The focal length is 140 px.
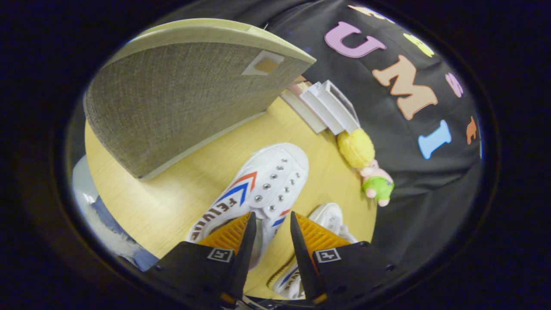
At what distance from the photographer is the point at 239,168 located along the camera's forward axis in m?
0.21

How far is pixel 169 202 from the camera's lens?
5.00 inches

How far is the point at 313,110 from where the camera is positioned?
1.226ft

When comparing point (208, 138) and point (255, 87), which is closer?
point (255, 87)

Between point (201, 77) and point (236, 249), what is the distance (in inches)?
5.09

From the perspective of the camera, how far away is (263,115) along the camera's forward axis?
0.950ft

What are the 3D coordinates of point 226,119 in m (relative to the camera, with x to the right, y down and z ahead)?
(-0.072, -0.065, 0.179)

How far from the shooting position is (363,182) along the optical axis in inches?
18.52

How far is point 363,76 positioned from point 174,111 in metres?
0.92

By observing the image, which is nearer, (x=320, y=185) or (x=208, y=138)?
(x=208, y=138)

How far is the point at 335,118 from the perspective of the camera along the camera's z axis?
0.37 meters

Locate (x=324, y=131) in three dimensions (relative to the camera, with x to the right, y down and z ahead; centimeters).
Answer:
(15.7, -11.3, 46.1)

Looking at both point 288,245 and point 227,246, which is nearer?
point 227,246

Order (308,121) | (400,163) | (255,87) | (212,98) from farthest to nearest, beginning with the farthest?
(400,163)
(308,121)
(255,87)
(212,98)

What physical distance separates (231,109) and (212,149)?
0.249 feet

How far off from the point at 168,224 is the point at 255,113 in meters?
0.26

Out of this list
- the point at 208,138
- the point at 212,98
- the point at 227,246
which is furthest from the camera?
the point at 208,138

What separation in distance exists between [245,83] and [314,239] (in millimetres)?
168

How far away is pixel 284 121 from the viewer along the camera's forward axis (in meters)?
0.34

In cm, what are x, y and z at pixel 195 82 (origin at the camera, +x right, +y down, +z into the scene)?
(-5.2, -5.6, 6.4)

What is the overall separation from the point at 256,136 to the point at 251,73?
0.541ft

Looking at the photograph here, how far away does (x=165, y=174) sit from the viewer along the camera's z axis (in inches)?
5.18

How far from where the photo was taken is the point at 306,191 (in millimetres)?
282
